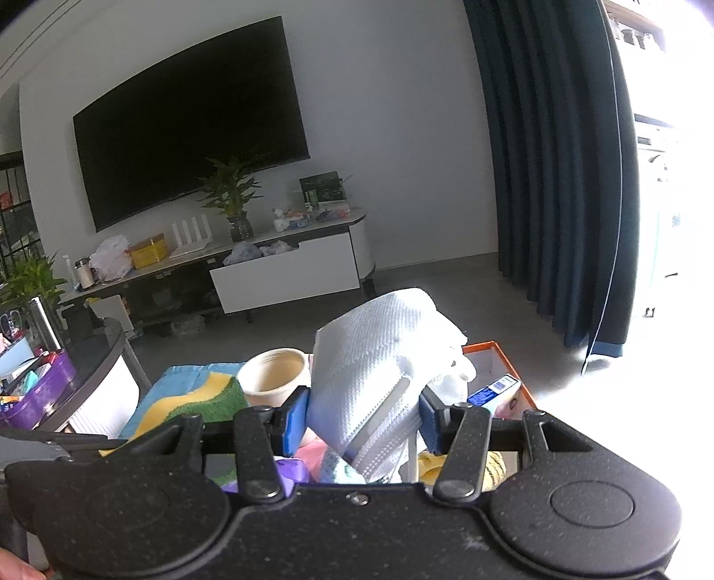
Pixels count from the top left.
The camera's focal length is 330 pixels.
What's the z-distance of the spot at pixel (205, 338) from the camera (feet)? Round it.
=> I'd say 5 feet.
How far does the camera sit from the spot at pixel (455, 44) (feet)? Round it.
=> 4 feet or so.
Which is farther away in this picture, the spot at pixel (483, 99) or the spot at pixel (596, 152)?
=> The spot at pixel (483, 99), it's more distant.
What is the depth value of the spot at pixel (446, 83) (feet)? Round it.
=> About 4 feet from the camera.
